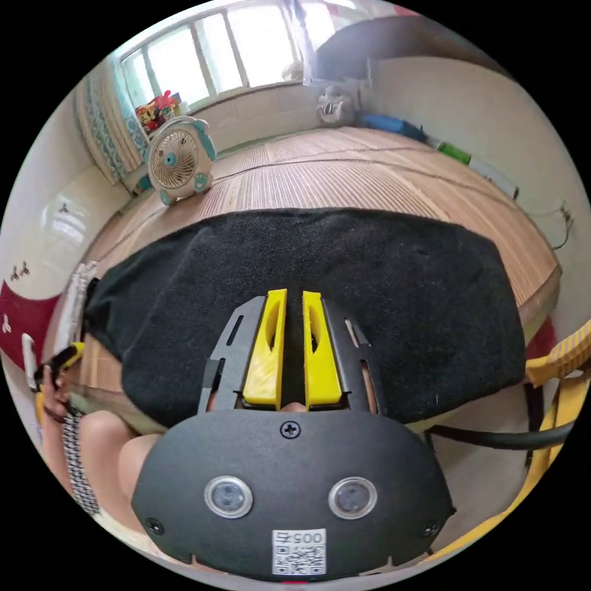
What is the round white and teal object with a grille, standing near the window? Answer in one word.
Fan
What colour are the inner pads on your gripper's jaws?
The inner pads on the jaws are yellow.
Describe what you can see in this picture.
Your gripper points at a dark piece of fabric spread on a striped mat, with a small fan and a bright window behind it and part of a person at the left.
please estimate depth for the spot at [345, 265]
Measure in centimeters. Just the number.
21.1
